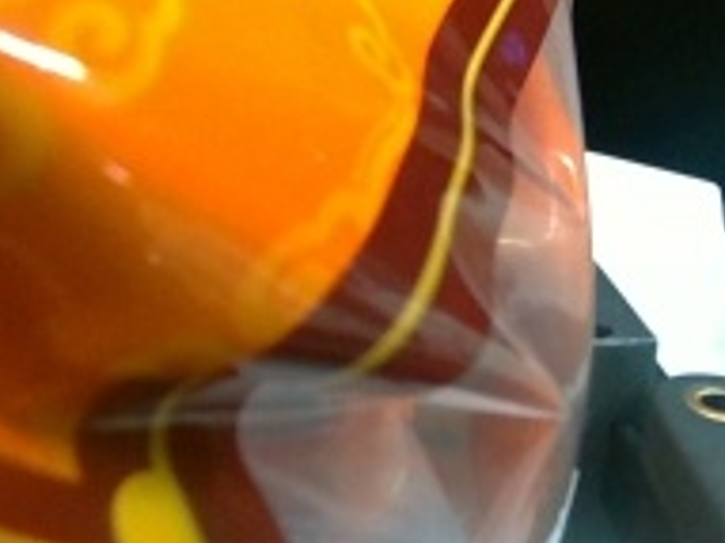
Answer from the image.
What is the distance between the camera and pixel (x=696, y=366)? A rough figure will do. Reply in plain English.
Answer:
The camera depth at pixel (x=696, y=366) is 36 centimetres.
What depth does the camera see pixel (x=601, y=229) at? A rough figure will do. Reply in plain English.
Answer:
The estimated depth of pixel (x=601, y=229) from the camera is 43 centimetres.
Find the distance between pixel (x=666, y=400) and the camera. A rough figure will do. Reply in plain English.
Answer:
From where the picture was taken, pixel (x=666, y=400) is about 8 centimetres away.
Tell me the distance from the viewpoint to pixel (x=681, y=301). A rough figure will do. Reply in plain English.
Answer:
Seen from the camera, pixel (x=681, y=301) lies at a depth of 39 centimetres.
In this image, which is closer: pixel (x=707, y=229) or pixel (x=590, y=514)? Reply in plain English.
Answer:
Weighing pixel (x=707, y=229) against pixel (x=590, y=514) for camera distance, the nearer is pixel (x=590, y=514).
